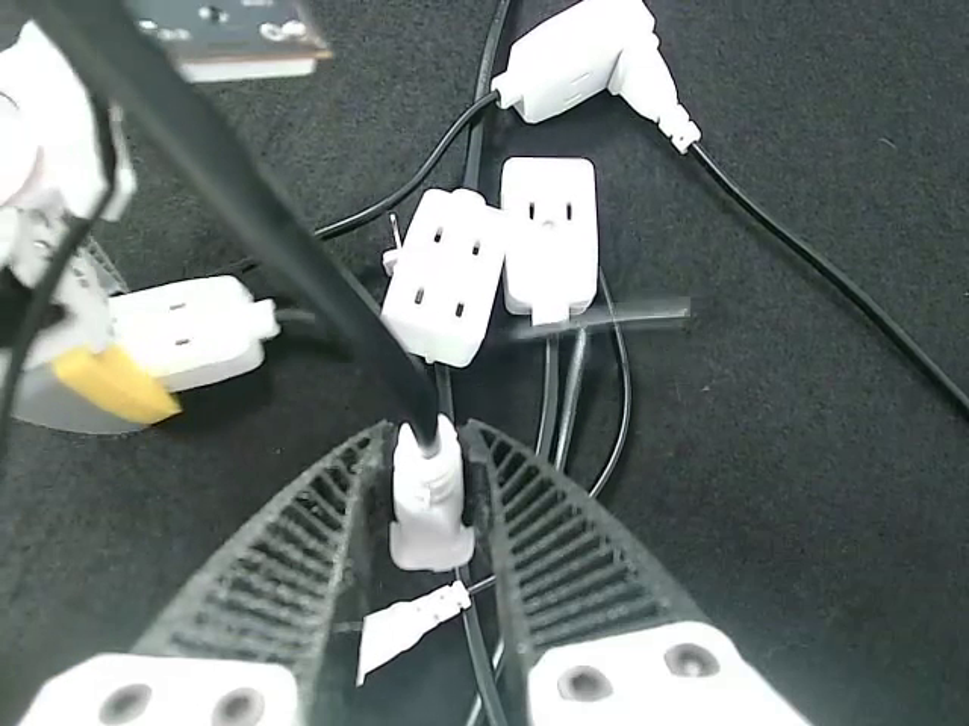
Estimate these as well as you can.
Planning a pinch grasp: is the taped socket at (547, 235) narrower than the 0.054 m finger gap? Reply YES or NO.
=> YES
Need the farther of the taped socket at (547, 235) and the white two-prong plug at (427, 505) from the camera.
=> the taped socket
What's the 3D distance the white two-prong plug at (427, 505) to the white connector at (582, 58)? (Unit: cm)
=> ~17.3 cm
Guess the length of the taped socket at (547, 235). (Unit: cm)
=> ~5.4 cm
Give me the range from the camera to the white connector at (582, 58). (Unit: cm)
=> ~23.0 cm
